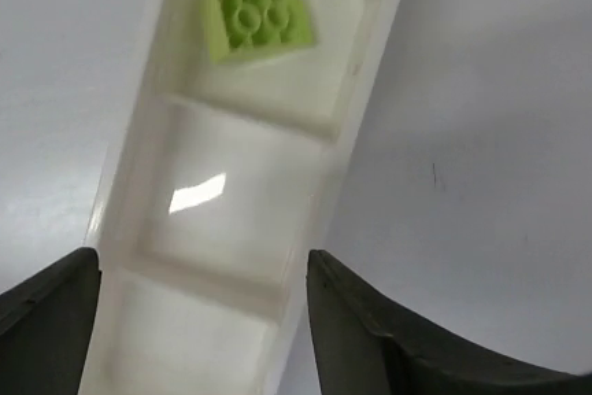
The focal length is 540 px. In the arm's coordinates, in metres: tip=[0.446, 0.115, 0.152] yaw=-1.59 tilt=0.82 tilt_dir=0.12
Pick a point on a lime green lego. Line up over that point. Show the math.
Lime green lego: pixel (254, 21)
Where the gripper would land: (252, 214)
Error right in the image: about 0.003 m
Error up in the image: about 0.093 m
Image right, in the arm's axes = (cos(yaw), sin(yaw)) = (cos(-1.59), sin(-1.59)) = (-0.019, -1.000)
Image up, in the arm's axes = (-sin(yaw), cos(yaw)) = (1.000, -0.019)
Move = error right * image right + error up * image up = 0.003 * (-0.019, -1.000) + 0.093 * (1.000, -0.019) = (0.093, -0.005) m
Goal = tip + move = (0.446, 0.115) + (0.093, -0.005) = (0.539, 0.110) m
Distance to move = sqrt(0.093^2 + (-0.005)^2) = 0.093 m
Lined up before the move (within 0.02 m)? 0.093 >= 0.02, so no
